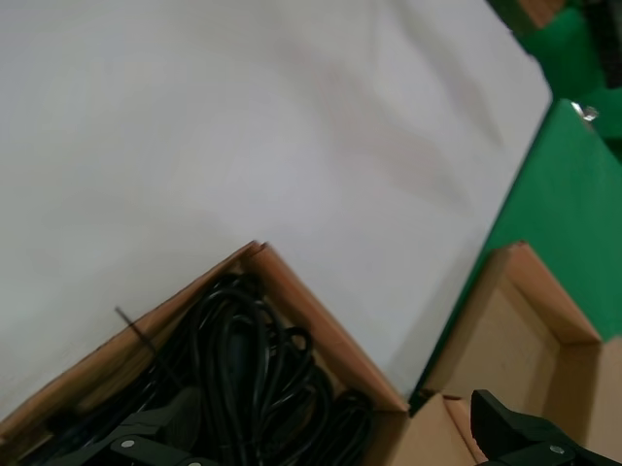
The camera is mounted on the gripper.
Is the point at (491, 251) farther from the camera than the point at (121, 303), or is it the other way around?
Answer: the point at (491, 251)
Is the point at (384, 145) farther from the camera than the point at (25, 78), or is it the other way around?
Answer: the point at (384, 145)
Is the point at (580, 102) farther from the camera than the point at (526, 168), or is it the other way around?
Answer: the point at (580, 102)
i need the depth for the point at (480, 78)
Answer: 648 millimeters
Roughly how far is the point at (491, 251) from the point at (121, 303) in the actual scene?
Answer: 446 millimeters
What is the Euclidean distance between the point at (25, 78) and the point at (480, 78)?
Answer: 641 millimeters
